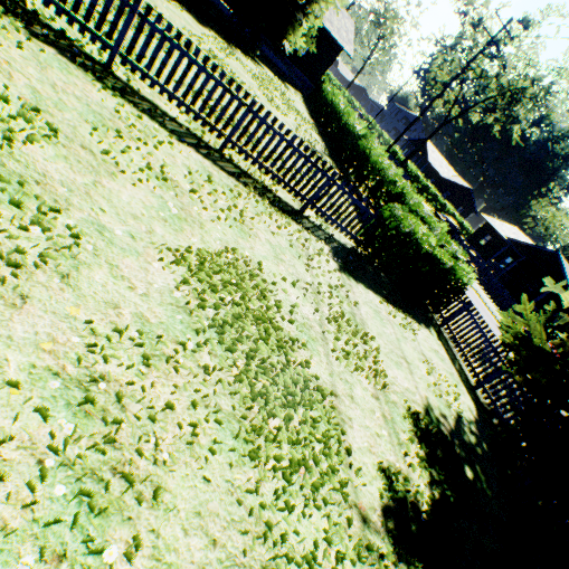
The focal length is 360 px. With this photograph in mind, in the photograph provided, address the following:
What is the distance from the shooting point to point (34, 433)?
2.52m

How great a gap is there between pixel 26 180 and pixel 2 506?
3.23 metres

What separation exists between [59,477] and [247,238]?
4.72 m

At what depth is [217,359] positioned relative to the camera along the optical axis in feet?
13.4

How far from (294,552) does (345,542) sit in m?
0.72

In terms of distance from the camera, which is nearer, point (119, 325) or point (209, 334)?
point (119, 325)

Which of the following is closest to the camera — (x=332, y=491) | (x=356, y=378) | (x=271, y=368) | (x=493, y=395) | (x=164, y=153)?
(x=332, y=491)

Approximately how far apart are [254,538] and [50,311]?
8.47 feet

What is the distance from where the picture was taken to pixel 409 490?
4.63m

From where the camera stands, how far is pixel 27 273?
3326mm

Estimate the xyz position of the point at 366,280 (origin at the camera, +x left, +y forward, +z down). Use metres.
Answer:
(-2.25, 9.63, -0.10)

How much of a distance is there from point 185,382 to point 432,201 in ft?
197

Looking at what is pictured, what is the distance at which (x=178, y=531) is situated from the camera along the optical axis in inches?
104

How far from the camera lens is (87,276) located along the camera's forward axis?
3.72m

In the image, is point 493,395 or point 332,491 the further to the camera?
point 493,395

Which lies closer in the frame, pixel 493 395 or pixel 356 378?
pixel 356 378

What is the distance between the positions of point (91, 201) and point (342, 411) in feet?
13.8

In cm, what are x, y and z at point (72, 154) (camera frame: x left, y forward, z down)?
(268, 488, -163)

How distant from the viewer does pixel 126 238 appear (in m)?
4.47

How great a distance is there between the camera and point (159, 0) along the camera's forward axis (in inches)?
603

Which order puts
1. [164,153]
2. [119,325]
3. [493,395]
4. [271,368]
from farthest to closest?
[493,395] > [164,153] > [271,368] > [119,325]

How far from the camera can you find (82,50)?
7203 mm

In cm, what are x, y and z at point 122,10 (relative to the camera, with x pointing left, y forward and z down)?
(290, 703, -493)
